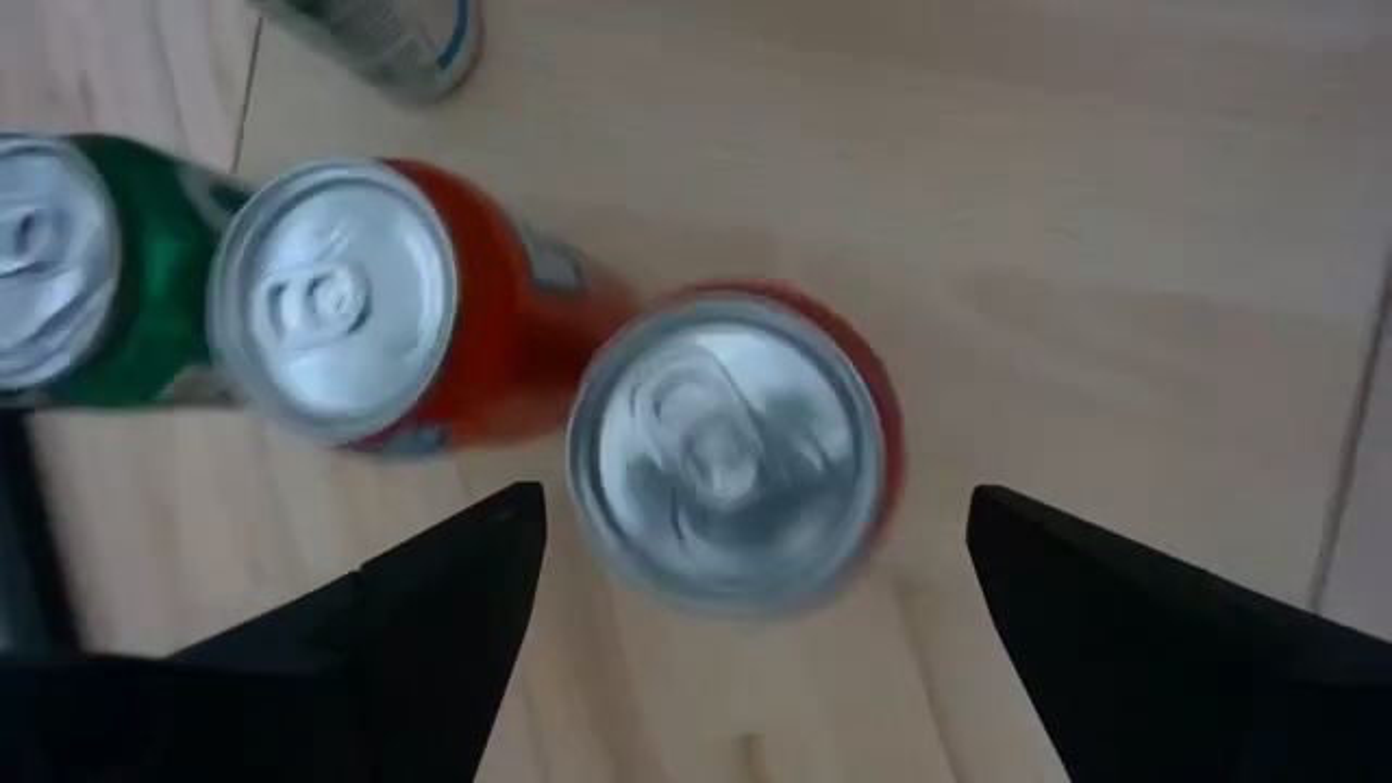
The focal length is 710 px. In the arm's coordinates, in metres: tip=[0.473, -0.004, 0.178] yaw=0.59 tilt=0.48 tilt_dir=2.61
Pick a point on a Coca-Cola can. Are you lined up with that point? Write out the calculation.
Coca-Cola can: at (729, 453)
Spot straight below the gripper: (772, 517)
Gap right in the picture ~ -0.007 m
Gap up in the picture ~ 0.011 m
Picture right, in the arm's axes = (cos(yaw), sin(yaw)) = (cos(0.59), sin(0.59)) = (0.831, 0.556)
Picture up, in the arm's axes = (-sin(yaw), cos(yaw)) = (-0.556, 0.831)
Move = gap right * picture right + gap up * picture up = -0.007 * (0.831, 0.556) + 0.011 * (-0.556, 0.831) = (-0.012, 0.005) m
New position = tip + move = (0.473, -0.004) + (-0.012, 0.005) = (0.461, 0.001) m
Length of the move = sqrt((-0.012)**2 + 0.005**2) = 0.013 m
Lined up (within 0.02 m)? 0.013 < 0.02, so yes
